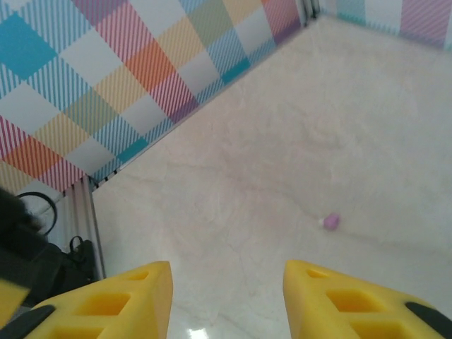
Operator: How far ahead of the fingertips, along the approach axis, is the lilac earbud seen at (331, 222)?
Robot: 0.236 metres.
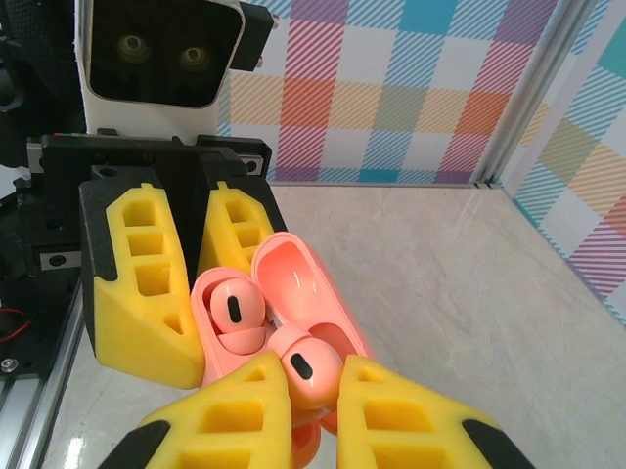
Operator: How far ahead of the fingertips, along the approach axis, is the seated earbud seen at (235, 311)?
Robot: 0.015 metres.
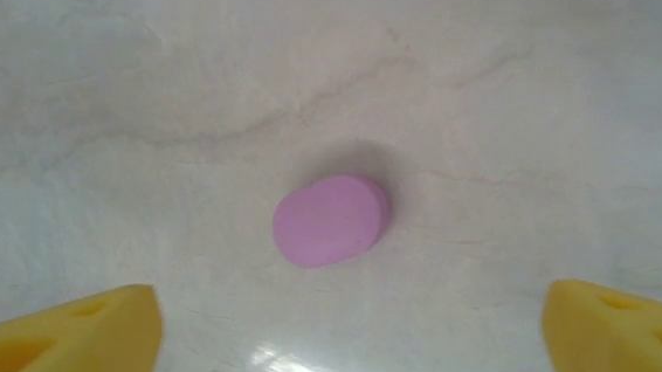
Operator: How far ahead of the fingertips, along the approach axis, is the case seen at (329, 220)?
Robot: 0.117 metres.
